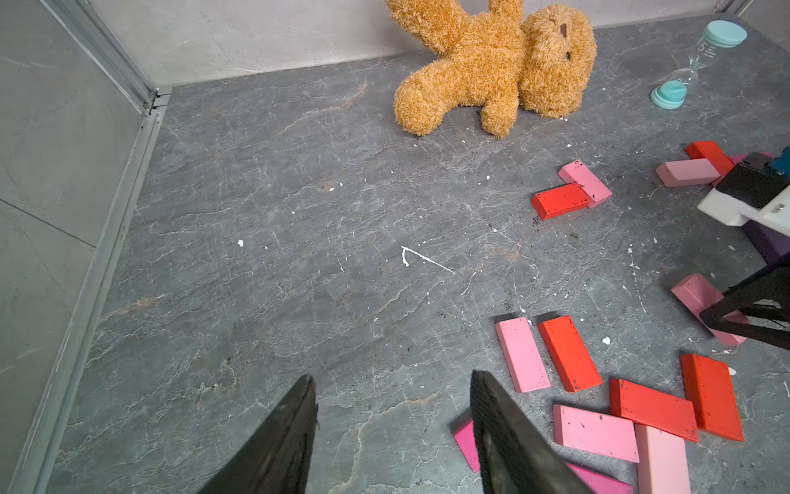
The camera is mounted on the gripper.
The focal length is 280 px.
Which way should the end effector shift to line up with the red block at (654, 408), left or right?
Pretty sure it's right.
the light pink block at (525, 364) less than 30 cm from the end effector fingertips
Yes
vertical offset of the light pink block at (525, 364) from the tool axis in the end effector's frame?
You'd move 4.9 in down.
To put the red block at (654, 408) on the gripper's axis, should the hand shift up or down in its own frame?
Go down.
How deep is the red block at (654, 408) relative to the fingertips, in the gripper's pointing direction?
3.3 in or so.
